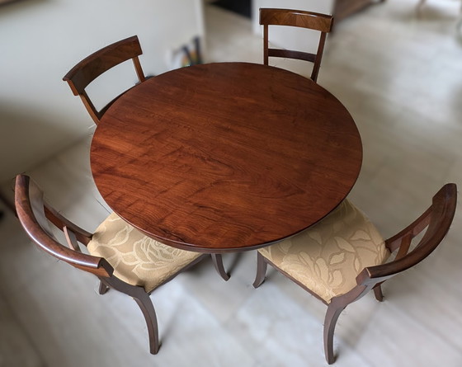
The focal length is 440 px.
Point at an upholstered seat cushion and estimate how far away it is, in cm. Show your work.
Pixel: (331, 252)
Edges: (276, 265), (380, 236)
Span in pixels = √((380 − 276)² + (265 − 236)²) = 108 px
Physical span ≈ 45.7 cm
Depth = focal length × physical span ÷ span in pixels = 440 × 45.7 ÷ 108 = 186.2 cm
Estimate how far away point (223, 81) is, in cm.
215.7
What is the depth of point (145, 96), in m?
2.084
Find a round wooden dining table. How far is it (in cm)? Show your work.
Pixel: (224, 157)
Edges: (91, 162), (360, 149)
Span in pixels = √((360 − 91)² + (162 − 149)²) = 269 px
Physical span ≈ 110.1 cm
Depth = focal length × physical span ÷ span in pixels = 440 × 110.1 ÷ 269 = 180.1 cm
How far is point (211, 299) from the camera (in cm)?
228.1
